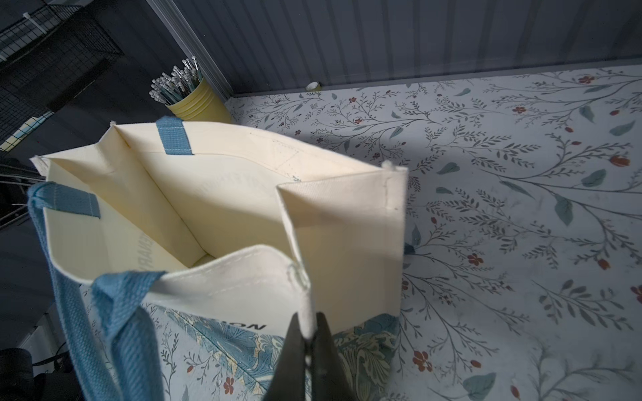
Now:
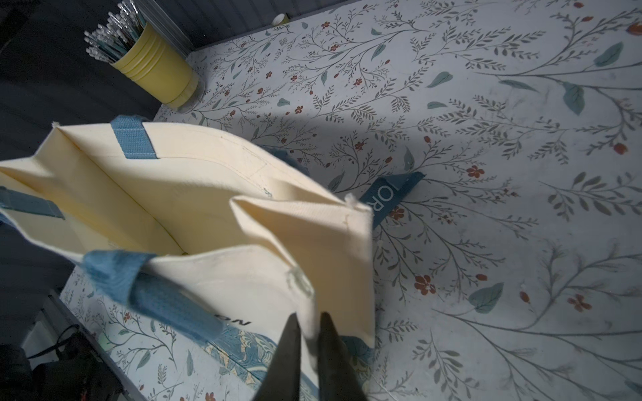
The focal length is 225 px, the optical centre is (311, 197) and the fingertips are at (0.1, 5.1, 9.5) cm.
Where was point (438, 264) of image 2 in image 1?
[436, 343]
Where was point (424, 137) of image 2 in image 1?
[431, 217]
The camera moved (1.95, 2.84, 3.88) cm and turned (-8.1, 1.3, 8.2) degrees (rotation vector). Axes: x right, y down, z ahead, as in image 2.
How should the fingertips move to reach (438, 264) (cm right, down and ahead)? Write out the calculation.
Same point in image 1: (436, 343)
Lens distortion: small, but non-square pixels can throw off triangulation
Depth by eye ~ 22.9 cm
Right of the camera ~ 13.0 cm
Down from the camera ~ 6.5 cm
From the fingertips = (right, down, depth) - fingertips = (13.0, 6.5, 22.9) - (0.1, 5.1, 9.5) = (12.9, 1.4, 13.4) cm
Would closing now pinch that exact spot? no
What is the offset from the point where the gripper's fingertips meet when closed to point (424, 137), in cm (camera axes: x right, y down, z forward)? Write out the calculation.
Same point in image 1: (431, 217)
Lens distortion: small, but non-square pixels can throw off triangulation
Depth by eye ~ 28.2 cm
Right of the camera ~ 14.3 cm
Down from the camera ~ -7.0 cm
From the fingertips = (right, down, depth) - fingertips = (14.3, -7.0, 28.2) - (0.1, 5.1, 9.5) = (14.2, -12.1, 18.7) cm
Would closing now pinch that exact spot? no
